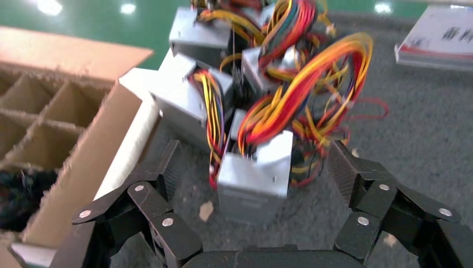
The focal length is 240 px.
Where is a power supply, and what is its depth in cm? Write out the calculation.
Position in the image: (255, 176)
Opposite edges: (220, 172), (288, 179)
Size in the image = √((288 − 220)² + (179 − 172)²) = 68 px
Actual size ≈ 6.4 cm
Depth = focal length × actual size ÷ size in the image = 240 × 6.4 ÷ 68 = 22.6 cm
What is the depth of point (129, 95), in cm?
40.5
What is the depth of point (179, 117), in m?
0.30
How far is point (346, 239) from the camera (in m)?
0.07
